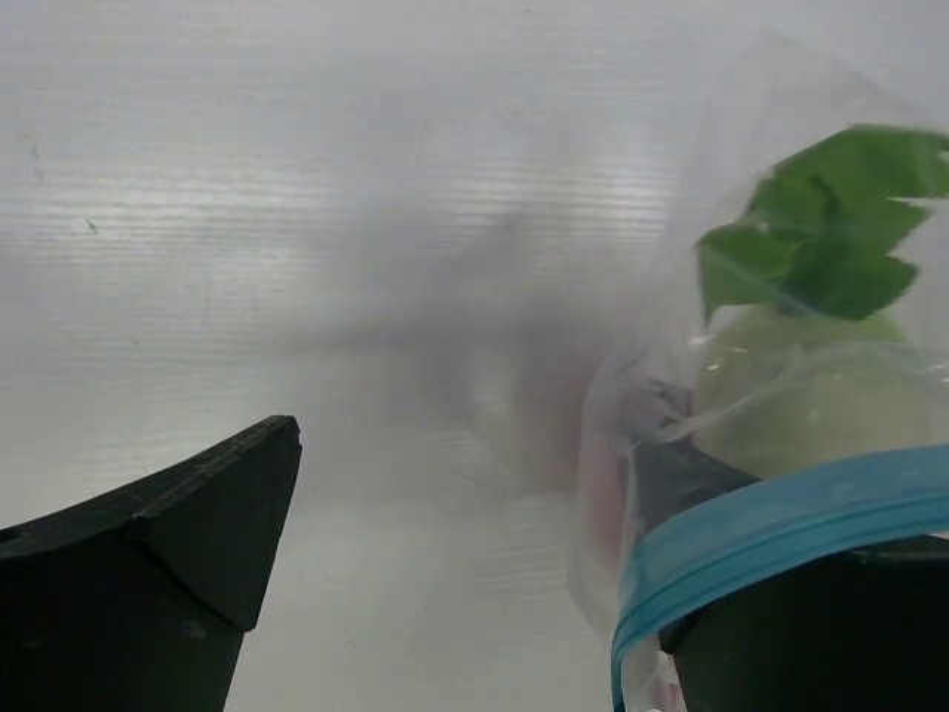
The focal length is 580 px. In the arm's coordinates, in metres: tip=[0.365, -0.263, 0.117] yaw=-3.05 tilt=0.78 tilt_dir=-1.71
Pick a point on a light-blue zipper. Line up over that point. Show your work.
Light-blue zipper: at (749, 534)
Going straight down, the gripper lands at: (411, 371)
Gap right in the image ≈ 0.027 m
Gap up in the image ≈ 0.002 m
Image right, in the arm's axes = (cos(yaw), sin(yaw)) = (cos(-3.05), sin(-3.05)) = (-0.996, -0.091)
Image up, in the arm's axes = (-sin(yaw), cos(yaw)) = (0.091, -0.996)
Move = gap right * image right + gap up * image up = 0.027 * (-0.996, -0.091) + 0.002 * (0.091, -0.996) = (-0.027, -0.004) m
Target = tip + move = (0.365, -0.263) + (-0.027, -0.004) = (0.338, -0.267) m
Distance to move = sqrt((-0.027)^2 + (-0.004)^2) = 0.027 m
Lined up before the move (within 0.02 m)? 0.027 >= 0.02, so no
